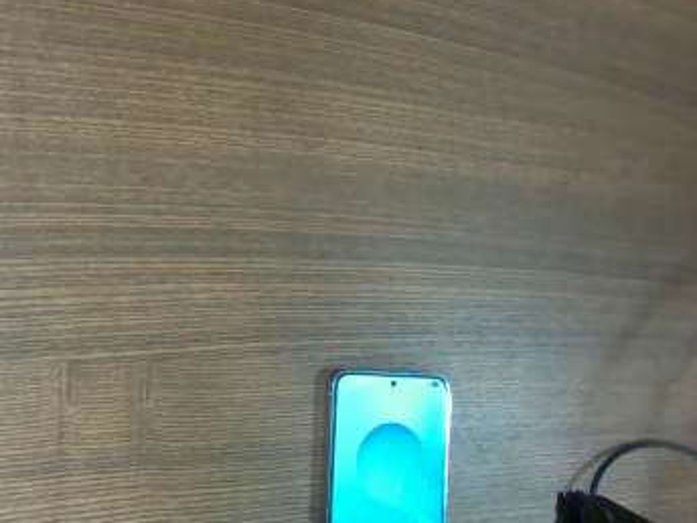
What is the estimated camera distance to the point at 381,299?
36.4 centimetres

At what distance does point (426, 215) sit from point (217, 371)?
151 millimetres

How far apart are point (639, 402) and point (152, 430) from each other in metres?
0.316

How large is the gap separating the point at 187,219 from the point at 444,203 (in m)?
0.154

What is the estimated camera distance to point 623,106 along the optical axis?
475 mm

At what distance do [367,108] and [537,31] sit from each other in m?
0.143

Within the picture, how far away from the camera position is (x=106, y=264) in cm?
29.6

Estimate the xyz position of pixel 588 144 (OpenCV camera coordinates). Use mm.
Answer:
(154, -75, 454)

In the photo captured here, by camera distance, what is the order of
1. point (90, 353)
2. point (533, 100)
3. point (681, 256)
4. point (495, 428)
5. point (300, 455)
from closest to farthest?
point (90, 353) → point (300, 455) → point (495, 428) → point (533, 100) → point (681, 256)

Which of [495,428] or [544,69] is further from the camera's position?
[544,69]

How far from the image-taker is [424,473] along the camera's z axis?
0.353m

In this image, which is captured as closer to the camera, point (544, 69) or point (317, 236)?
point (317, 236)

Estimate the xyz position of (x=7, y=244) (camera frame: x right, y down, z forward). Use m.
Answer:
(-0.152, -0.008, 0.276)

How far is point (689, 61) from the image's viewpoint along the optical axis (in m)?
0.514

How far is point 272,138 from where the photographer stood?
0.345 m

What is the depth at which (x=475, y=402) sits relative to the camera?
38.5 centimetres

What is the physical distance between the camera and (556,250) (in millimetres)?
430

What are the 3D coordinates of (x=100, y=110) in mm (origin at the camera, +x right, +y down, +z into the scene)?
(-118, -72, 304)

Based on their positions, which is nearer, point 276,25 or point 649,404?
point 276,25

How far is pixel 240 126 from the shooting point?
0.338 meters

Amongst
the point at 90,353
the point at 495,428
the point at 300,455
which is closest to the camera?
the point at 90,353

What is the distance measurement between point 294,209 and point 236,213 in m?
0.033

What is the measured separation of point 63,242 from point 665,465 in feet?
1.312
